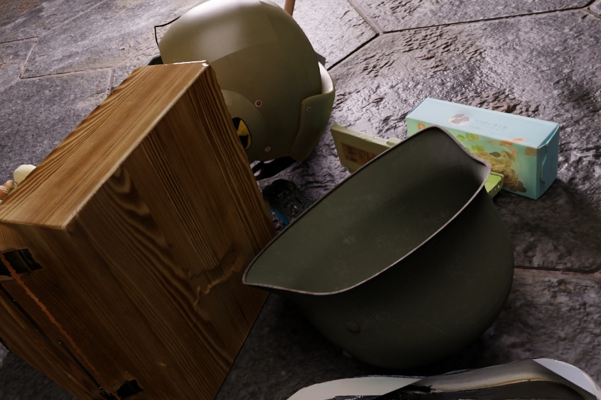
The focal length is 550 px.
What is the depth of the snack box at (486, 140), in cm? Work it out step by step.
Opposite edges: (407, 133), (557, 163)
Physical span ≈ 18.6 cm
Apparent span = √((557 − 407)² + (163 − 133)²) = 153 px
Depth = focal length × physical span / apparent span = 550 × 18.6 / 153 = 66.9 cm
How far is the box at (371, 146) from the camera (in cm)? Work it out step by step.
Opposite edges: (335, 146), (503, 185)
Physical span ≈ 20.7 cm
Apparent span = √((503 − 335)² + (185 − 146)²) = 172 px
Depth = focal length × physical span / apparent span = 550 × 20.7 / 172 = 66.2 cm
